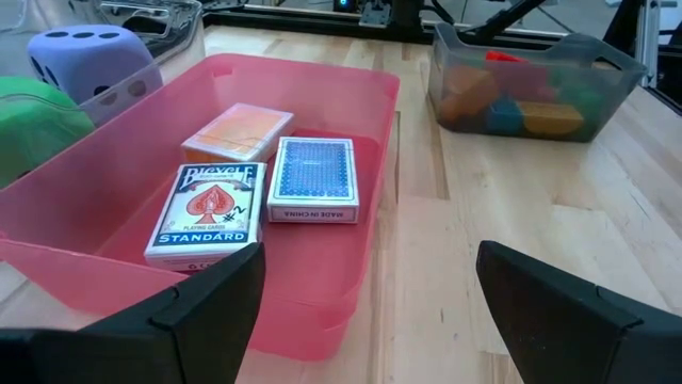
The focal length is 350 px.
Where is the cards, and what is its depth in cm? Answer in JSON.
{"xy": [310, 178], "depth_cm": 26.9}
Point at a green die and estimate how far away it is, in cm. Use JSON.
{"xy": [34, 122], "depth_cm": 19.7}
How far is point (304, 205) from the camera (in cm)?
24.6
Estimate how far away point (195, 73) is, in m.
0.313
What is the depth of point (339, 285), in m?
0.220
